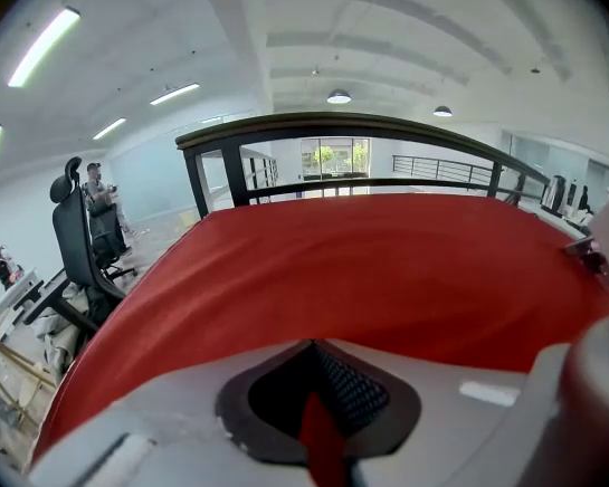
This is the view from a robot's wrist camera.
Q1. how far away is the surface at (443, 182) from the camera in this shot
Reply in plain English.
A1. The camera is separated from the surface at (443, 182) by 65 cm.

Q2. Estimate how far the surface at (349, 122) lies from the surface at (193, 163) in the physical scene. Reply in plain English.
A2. The vector from the surface at (193, 163) to the surface at (349, 122) has a length of 53 cm.

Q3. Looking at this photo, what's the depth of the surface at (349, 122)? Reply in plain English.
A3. The z-distance from the camera to the surface at (349, 122) is 48 cm.

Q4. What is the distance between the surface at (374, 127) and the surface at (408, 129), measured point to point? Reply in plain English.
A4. The actual distance between the surface at (374, 127) and the surface at (408, 129) is close to 14 cm.

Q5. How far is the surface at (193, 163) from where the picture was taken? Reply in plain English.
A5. Relative to the camera, the surface at (193, 163) sits at a depth of 49 cm.

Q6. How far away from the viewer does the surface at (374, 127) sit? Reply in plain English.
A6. Along the camera's viewing axis, the surface at (374, 127) is 50 cm out.

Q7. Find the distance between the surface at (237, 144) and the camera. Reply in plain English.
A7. From the lens, the surface at (237, 144) is about 49 cm away.

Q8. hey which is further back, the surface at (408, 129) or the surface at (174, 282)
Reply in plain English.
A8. In terms of distance to the camera, between the surface at (408, 129) and the surface at (174, 282) the larger belongs to the surface at (408, 129).

